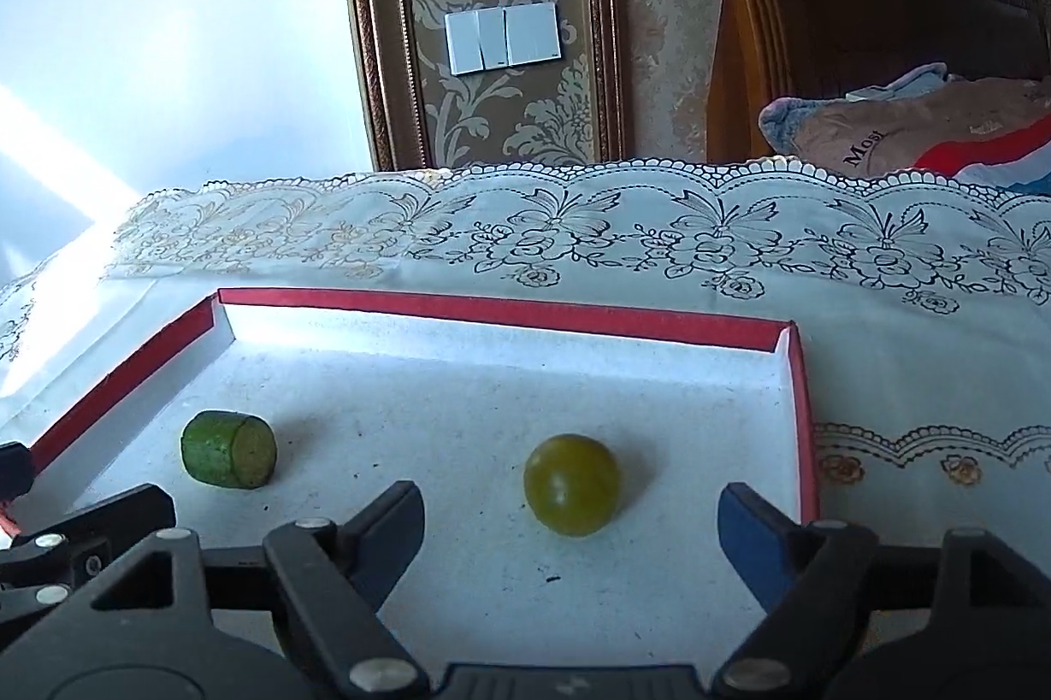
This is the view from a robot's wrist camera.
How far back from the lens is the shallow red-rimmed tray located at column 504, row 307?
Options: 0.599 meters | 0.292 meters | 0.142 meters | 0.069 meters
0.292 meters
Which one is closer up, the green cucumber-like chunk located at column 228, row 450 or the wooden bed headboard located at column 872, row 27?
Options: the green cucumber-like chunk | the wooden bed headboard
the green cucumber-like chunk
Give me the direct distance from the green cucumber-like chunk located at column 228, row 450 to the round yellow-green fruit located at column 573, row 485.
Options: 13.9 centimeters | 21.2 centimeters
13.9 centimeters
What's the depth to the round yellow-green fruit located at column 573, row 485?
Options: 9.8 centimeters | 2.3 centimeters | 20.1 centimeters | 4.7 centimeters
20.1 centimeters
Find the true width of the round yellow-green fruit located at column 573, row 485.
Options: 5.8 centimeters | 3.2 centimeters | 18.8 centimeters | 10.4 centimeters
3.2 centimeters
